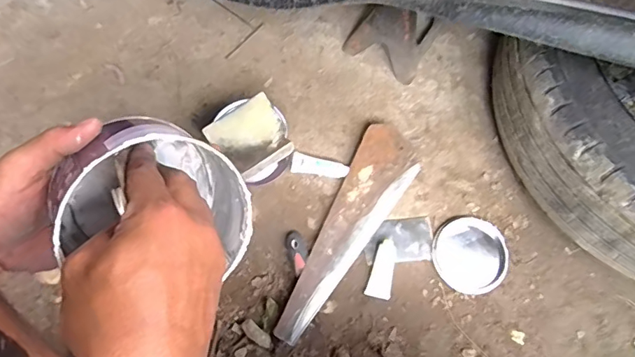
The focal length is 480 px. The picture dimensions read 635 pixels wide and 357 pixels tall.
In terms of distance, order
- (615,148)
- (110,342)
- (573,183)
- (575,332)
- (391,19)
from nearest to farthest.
(110,342) < (615,148) < (573,183) < (575,332) < (391,19)

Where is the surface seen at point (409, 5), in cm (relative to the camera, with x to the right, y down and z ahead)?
(9.6, -18.0, 50.0)

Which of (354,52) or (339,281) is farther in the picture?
(354,52)

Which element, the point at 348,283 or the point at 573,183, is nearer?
the point at 573,183

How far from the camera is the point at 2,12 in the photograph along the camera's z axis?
1.008 m

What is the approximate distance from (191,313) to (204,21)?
0.821 meters

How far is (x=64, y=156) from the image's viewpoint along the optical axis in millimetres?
319

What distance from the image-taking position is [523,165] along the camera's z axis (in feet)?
2.493

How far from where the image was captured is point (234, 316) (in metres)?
0.790

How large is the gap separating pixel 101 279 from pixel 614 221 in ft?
2.113

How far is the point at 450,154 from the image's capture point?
85.1 cm

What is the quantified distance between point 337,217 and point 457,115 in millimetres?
303

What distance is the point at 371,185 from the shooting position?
2.641ft

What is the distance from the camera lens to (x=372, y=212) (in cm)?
79.7

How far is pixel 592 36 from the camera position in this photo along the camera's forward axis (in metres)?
0.474

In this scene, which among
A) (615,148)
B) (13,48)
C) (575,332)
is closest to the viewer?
(615,148)

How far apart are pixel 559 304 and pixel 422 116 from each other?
0.387m

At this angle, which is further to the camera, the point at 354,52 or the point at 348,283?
the point at 354,52

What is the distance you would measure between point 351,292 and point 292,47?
477mm

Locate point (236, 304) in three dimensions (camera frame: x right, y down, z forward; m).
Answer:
(-0.134, 0.209, 0.795)

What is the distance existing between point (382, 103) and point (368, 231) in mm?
247

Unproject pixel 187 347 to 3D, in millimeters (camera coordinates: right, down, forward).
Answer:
(-69, 90, 254)

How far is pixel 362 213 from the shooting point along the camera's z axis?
0.795 m
